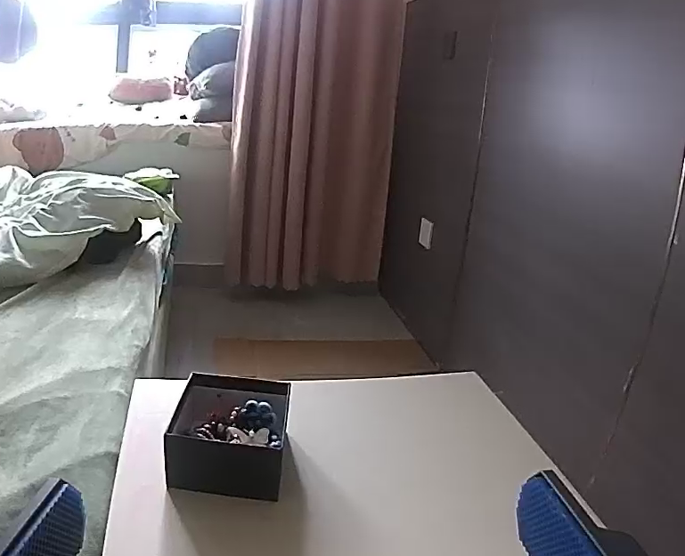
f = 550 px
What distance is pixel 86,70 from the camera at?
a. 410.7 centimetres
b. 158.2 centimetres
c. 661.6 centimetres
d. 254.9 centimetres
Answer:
d. 254.9 centimetres
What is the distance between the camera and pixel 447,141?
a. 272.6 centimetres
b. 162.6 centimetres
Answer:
b. 162.6 centimetres
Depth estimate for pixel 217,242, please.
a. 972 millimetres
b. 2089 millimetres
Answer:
b. 2089 millimetres
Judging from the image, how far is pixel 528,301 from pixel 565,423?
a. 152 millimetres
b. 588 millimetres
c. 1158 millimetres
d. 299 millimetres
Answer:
d. 299 millimetres
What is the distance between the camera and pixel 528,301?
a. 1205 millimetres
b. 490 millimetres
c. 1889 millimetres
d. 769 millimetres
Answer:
a. 1205 millimetres
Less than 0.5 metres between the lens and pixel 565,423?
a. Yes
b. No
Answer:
b. No
